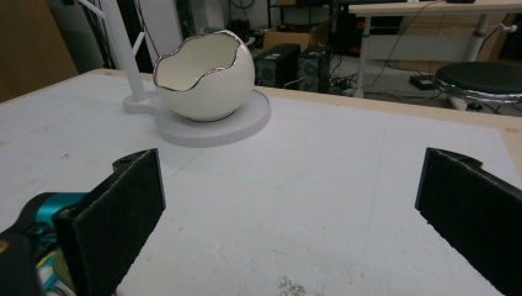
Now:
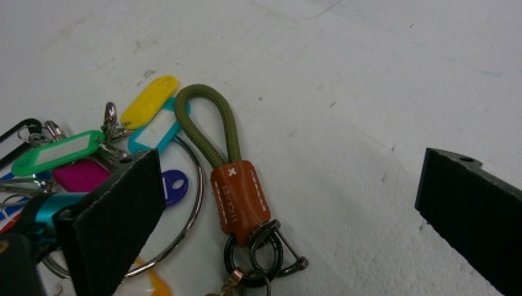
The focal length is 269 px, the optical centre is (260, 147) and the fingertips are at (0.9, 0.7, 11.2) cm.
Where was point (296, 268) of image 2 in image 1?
out of view
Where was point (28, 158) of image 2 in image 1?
out of view
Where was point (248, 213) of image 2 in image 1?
out of view
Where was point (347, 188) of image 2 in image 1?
[189, 284]
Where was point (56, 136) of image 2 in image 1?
out of view
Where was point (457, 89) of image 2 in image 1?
[258, 201]
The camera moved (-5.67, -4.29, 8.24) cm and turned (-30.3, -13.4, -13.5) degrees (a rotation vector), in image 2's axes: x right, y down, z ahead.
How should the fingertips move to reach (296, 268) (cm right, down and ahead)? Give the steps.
Same point in image 1: out of view, so can't triangulate
Depth: about 12.1 cm
Right of the camera = (x - centre x) * depth / focal length = (296 - 260) * 12.1 / 269 = 1.6 cm
Down from the camera = (y - centre y) * depth / focal length = (268 - 147) * 12.1 / 269 = 5.4 cm
Offset = (right, down, depth) - fingertips = (1.6, 5.4, 12.1) - (0.9, 0.7, 11.2) = (0.7, 4.7, 0.9) cm
If I closed now, would that point be between the fingertips? no
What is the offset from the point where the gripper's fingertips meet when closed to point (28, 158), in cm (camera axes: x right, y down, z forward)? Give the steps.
Same point in image 1: out of view, so can't triangulate
Depth: about 14.5 cm
Right of the camera: about -12.7 cm
Down from the camera: about 0.6 cm
Offset = (right, down, depth) - fingertips = (-12.7, 0.6, 14.5) - (0.9, 0.7, 11.2) = (-13.6, -0.1, 3.3) cm
If I closed now, would that point be between the fingertips? no
